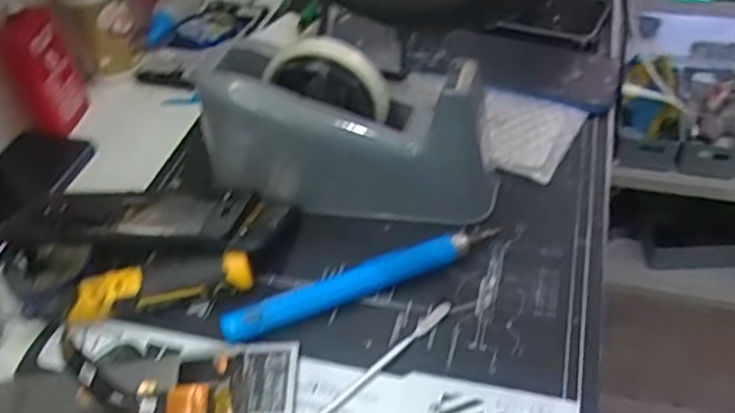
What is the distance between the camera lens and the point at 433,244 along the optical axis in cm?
43.0

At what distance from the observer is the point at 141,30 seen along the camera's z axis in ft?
2.092

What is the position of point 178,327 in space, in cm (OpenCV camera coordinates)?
(-11.9, 7.6, 42.4)

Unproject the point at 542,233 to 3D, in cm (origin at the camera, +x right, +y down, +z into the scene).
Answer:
(11.7, 1.8, 45.4)

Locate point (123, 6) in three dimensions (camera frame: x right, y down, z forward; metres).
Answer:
(-0.218, -0.178, 0.601)

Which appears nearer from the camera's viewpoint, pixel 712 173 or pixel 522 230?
pixel 522 230

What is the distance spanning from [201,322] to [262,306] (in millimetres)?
46

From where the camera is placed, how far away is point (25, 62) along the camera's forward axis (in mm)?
531

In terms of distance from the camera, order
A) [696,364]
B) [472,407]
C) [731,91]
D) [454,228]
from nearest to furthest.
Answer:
[472,407] → [454,228] → [731,91] → [696,364]

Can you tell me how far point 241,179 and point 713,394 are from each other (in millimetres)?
1054

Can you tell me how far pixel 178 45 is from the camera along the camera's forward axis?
0.638 metres

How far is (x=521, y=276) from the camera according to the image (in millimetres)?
430

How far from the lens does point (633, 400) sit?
3.918 feet

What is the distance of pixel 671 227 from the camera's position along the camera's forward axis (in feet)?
4.373

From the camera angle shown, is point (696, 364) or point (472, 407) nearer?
point (472, 407)

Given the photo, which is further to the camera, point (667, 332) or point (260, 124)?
point (667, 332)

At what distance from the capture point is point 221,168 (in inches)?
19.03

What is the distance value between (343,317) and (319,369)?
40 millimetres

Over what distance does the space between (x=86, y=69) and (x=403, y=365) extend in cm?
41.2

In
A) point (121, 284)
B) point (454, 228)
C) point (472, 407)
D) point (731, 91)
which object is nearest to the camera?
point (472, 407)

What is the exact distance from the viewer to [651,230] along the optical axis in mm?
1344

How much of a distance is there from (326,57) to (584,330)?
23.0 cm

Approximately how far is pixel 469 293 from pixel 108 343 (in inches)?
8.87
